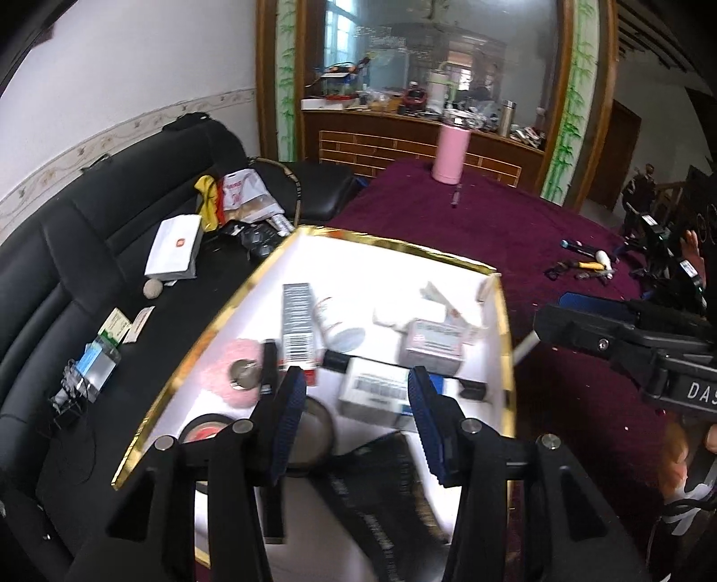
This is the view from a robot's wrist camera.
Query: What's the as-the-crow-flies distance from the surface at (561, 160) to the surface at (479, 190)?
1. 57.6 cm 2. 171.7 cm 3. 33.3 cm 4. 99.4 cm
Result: 4.
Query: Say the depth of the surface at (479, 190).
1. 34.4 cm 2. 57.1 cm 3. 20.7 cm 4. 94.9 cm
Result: 2.
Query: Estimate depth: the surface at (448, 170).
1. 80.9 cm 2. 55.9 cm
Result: 2.
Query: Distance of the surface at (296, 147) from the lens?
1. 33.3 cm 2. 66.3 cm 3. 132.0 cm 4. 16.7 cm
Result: 3.
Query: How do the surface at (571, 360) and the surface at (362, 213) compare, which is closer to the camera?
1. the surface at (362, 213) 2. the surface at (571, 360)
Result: 2.
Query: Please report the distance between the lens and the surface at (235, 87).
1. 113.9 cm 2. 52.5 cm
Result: 1.
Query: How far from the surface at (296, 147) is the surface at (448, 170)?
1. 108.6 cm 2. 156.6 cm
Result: 1.
